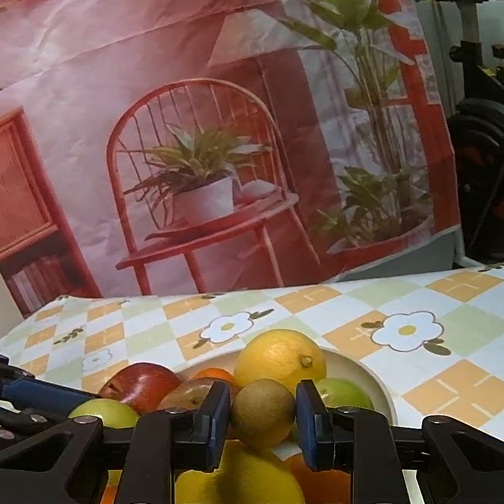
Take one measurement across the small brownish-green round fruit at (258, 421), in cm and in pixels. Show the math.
Physical span ≈ 2.5 cm
Edge pixels: (247, 445), (278, 382)
Span in pixels = √((278 − 247)² + (445 − 382)²) = 70 px
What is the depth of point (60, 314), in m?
0.62
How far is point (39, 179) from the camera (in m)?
0.80
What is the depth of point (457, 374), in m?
0.24
